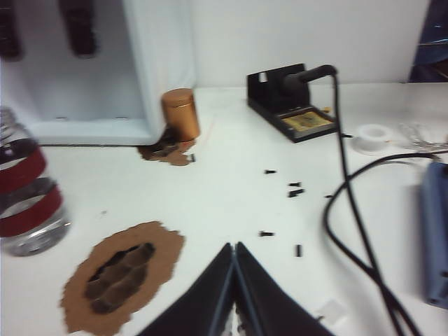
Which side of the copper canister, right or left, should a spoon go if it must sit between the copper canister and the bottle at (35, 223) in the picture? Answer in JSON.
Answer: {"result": "left"}
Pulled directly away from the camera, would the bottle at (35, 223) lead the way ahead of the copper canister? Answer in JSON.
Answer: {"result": "no"}
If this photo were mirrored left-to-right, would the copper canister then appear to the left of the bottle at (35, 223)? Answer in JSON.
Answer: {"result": "yes"}
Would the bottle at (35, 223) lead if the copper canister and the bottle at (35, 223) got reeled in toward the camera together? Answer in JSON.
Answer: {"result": "yes"}
